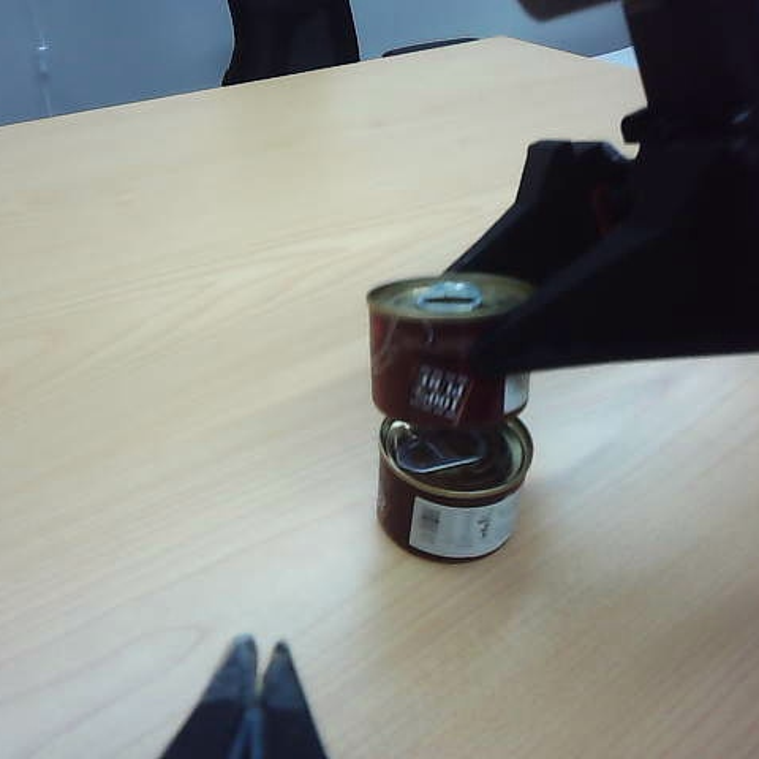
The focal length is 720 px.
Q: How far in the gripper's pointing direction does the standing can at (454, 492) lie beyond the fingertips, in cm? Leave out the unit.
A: 12.8
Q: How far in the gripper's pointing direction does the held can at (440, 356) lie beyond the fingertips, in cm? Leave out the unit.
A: 13.1
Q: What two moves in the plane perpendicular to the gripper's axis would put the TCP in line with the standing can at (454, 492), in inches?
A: 1.9 to the right / 2.7 down
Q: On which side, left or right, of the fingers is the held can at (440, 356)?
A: right
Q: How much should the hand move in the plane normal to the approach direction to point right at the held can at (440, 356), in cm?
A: 4.1 to the right / 2.0 down
